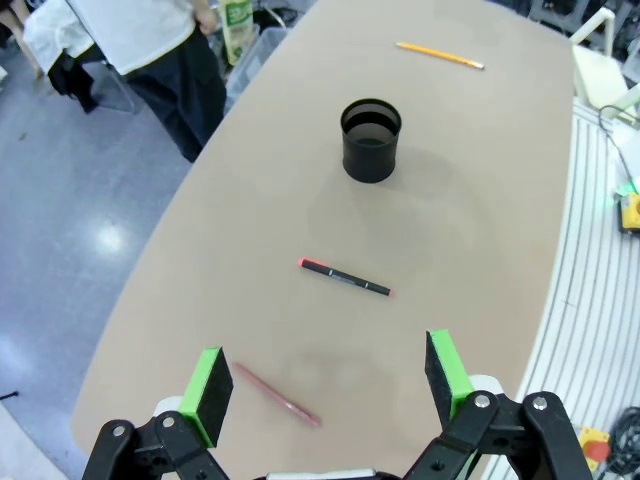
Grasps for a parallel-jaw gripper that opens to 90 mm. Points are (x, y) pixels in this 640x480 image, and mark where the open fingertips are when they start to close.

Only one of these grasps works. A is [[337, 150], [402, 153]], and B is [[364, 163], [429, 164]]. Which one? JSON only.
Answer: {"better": "A", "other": "slips"}

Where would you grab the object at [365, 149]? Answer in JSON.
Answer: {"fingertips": [[338, 150], [398, 157]]}

